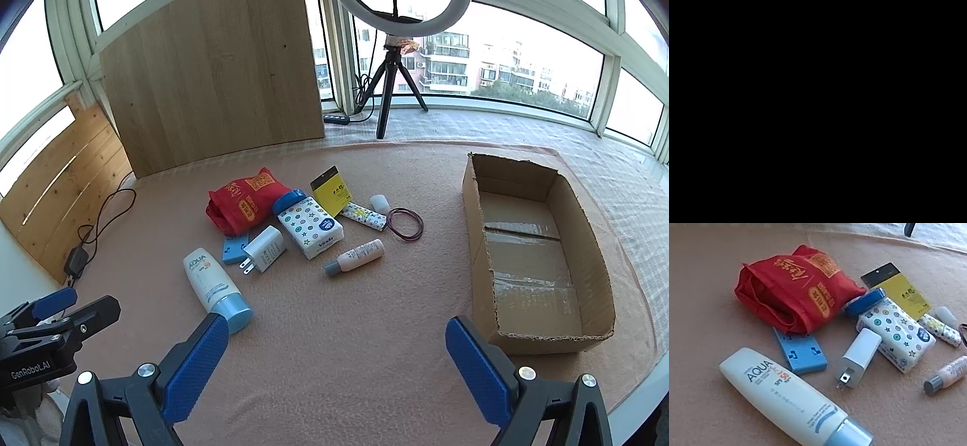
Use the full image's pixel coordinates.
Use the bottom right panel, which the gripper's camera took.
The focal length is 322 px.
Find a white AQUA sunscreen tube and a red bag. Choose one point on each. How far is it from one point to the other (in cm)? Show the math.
White AQUA sunscreen tube: pixel (793, 407), depth ≈ 25.4 cm
Red bag: pixel (799, 292), depth ≈ 31.5 cm
Difference in the image plane ≈ 10.4 cm
Depth difference = 31.5 − 25.4 = 6.1 cm
Total distance = √(difference in the image plane² + depth difference²) = √(10.4² + 6.1²) = 12.1 cm
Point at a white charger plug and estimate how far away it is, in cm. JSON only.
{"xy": [858, 357], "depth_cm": 28.1}
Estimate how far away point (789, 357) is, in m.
0.309
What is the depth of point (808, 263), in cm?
33.2
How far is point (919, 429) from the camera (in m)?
0.282
